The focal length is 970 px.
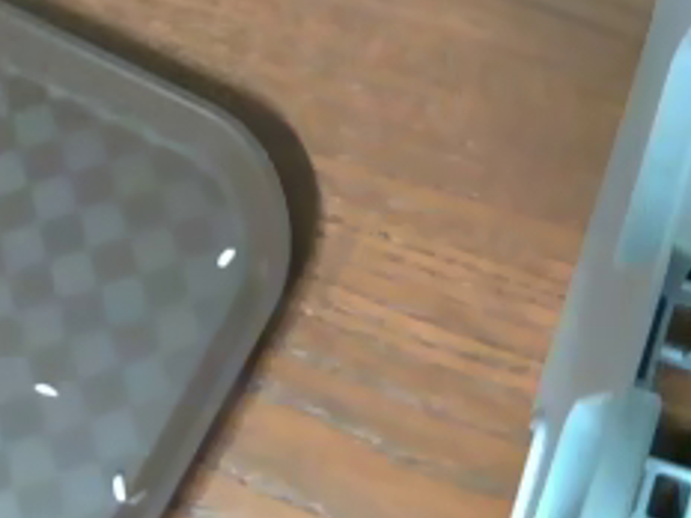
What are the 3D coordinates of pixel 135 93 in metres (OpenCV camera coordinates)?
(-0.064, -0.051, 0.305)

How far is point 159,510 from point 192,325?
0.054 metres

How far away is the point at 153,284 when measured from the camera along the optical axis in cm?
29.5

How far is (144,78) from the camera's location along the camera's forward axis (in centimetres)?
30.5

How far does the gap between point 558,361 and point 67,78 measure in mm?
175

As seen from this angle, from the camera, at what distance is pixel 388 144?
0.303 m

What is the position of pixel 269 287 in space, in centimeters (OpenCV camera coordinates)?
(-2.2, 0.8, 29.0)

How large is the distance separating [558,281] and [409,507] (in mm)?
80

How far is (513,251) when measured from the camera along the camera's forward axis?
292 millimetres

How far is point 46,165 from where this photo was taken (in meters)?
0.306

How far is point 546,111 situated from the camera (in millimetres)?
301

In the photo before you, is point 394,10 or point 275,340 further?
point 394,10

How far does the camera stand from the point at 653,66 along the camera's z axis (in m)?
0.270

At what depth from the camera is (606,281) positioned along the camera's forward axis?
0.750 ft

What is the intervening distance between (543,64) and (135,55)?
0.130 meters

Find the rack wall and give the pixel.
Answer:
(677, 305)
